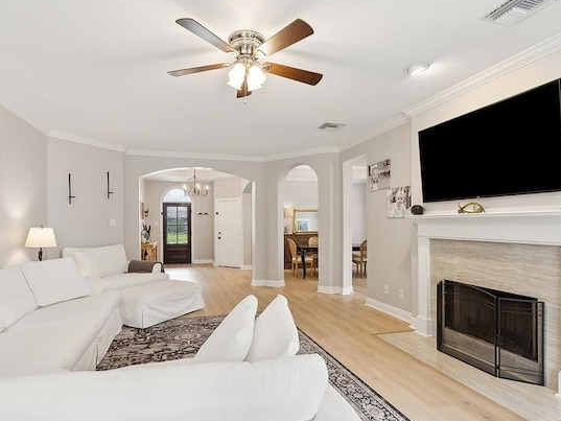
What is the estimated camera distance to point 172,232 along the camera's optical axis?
10.8m

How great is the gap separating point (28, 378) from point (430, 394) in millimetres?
2653

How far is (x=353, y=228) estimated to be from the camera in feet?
33.9

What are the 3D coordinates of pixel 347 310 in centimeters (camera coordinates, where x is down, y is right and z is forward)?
(147, 97, 509)

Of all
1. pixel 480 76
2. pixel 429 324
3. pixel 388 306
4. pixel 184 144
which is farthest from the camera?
pixel 184 144

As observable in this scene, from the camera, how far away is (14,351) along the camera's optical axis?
7.07 ft

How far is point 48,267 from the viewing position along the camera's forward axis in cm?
348

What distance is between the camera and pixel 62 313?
298cm

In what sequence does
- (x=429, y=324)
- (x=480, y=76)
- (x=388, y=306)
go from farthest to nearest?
(x=388, y=306) → (x=429, y=324) → (x=480, y=76)

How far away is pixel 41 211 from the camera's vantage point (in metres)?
4.65

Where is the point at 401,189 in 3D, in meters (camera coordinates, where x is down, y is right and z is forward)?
(-0.28, 1.59, 4.58)

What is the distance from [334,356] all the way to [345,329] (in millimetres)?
896

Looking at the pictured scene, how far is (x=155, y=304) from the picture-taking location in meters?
4.26

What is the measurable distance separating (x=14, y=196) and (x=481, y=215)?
4924 mm

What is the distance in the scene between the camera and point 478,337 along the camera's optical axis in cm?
323

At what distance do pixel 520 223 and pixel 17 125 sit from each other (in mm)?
5277

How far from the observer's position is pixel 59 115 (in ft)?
13.7

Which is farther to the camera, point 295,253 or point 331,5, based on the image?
point 295,253

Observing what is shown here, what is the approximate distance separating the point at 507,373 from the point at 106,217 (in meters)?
5.67

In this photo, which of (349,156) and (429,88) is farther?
(349,156)

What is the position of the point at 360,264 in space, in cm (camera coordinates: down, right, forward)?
(131, 193, 837)

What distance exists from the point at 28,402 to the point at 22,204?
3.92 m

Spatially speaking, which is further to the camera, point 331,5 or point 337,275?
point 337,275
